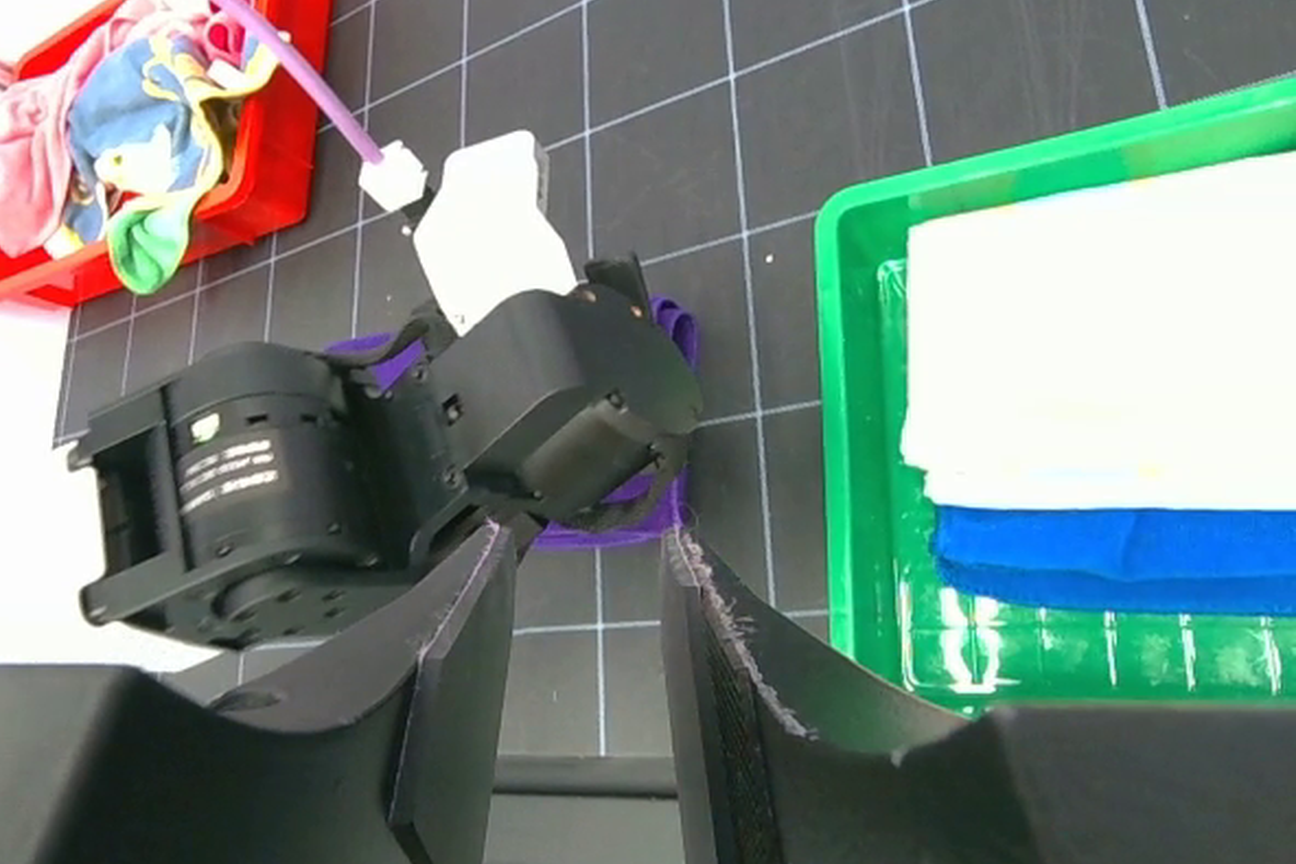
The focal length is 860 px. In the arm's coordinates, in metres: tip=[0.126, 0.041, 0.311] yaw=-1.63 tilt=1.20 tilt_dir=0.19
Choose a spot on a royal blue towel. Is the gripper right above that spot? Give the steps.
Royal blue towel: pixel (1156, 561)
Where the gripper would land: (938, 624)
Gap right in the picture ≈ 0.090 m
Gap up in the picture ≈ 0.022 m
Picture right, in the arm's axes = (cos(yaw), sin(yaw)) = (cos(-1.63), sin(-1.63)) = (-0.059, -0.998)
Picture up, in the arm's axes = (-sin(yaw), cos(yaw)) = (0.998, -0.059)
Move = gap right × picture right + gap up × picture up = 0.090 × (-0.059, -0.998) + 0.022 × (0.998, -0.059) = (0.017, -0.091) m
Goal = tip + move = (0.126, 0.041) + (0.017, -0.091) = (0.143, -0.050) m
Length of the move = √(0.017² + (-0.091)²) = 0.093 m
Lined up (within 0.02 m)? 0.093 ≥ 0.02, so no
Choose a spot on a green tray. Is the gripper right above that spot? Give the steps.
Green tray: pixel (968, 652)
Where the gripper would land: (938, 624)
Gap right in the picture ≈ 0.012 m
Gap up in the picture ≈ -0.012 m
Picture right, in the arm's axes = (cos(yaw), sin(yaw)) = (cos(-1.63), sin(-1.63)) = (-0.059, -0.998)
Picture up, in the arm's axes = (-sin(yaw), cos(yaw)) = (0.998, -0.059)
Move = gap right × picture right + gap up × picture up = 0.012 × (-0.059, -0.998) + (-0.012) × (0.998, -0.059) = (-0.013, -0.011) m
Goal = tip + move = (0.126, 0.041) + (-0.013, -0.011) = (0.113, 0.030) m
Length of the move = √((-0.013)² + (-0.011)²) = 0.017 m
Lined up (within 0.02 m)? 0.017 < 0.02, so yes
